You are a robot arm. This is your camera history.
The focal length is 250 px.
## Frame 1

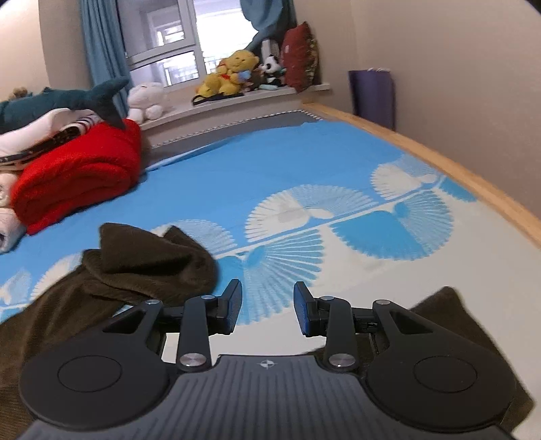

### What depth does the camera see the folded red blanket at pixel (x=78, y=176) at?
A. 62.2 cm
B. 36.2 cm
A

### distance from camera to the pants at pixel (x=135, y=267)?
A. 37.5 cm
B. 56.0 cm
A

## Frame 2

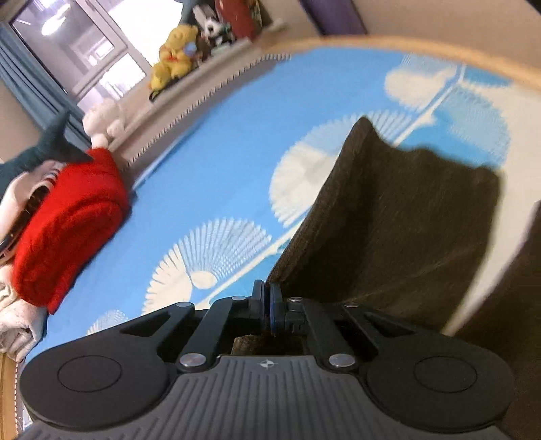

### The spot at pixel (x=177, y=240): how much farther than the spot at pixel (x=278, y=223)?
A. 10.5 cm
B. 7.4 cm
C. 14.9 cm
A

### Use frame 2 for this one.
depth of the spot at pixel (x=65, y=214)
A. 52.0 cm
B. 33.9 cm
A

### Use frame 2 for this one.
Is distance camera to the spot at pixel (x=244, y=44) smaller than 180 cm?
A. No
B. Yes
B

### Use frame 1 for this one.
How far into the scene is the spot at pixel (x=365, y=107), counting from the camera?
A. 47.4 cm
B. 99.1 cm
B

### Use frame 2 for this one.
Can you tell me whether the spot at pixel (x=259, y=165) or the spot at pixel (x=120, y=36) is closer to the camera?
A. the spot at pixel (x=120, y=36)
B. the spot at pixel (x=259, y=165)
B

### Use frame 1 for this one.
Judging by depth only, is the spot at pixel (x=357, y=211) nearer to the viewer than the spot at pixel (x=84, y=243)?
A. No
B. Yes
B

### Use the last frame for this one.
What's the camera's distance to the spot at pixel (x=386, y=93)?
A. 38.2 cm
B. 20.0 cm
A

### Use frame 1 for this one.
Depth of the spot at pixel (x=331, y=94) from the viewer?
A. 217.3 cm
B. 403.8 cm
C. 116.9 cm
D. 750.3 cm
C

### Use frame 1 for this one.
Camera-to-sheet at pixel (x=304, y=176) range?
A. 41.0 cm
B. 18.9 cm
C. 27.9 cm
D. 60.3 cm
D

